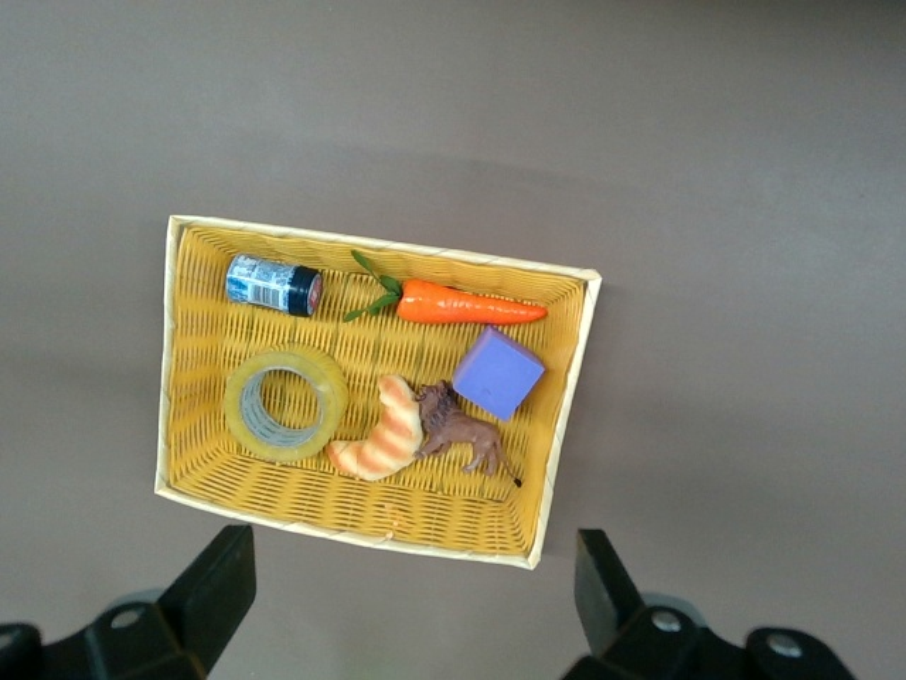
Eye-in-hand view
(1) Hit the tape sideways toward the nearest side edge of the frame. Which way is that, right or left?
Solution: Left
(2) If a spotlight sweeping sideways lit the tape first and then the carrot, which way was it moving, left or right?
Solution: Right
(3) With y measured upward from the image's bottom edge, is the y of the carrot less than the y of the croissant?
Solution: No
(4) Zoomed in at the bottom of this image and scrolling up, which of the croissant or the carrot comes into view first?
Solution: The croissant
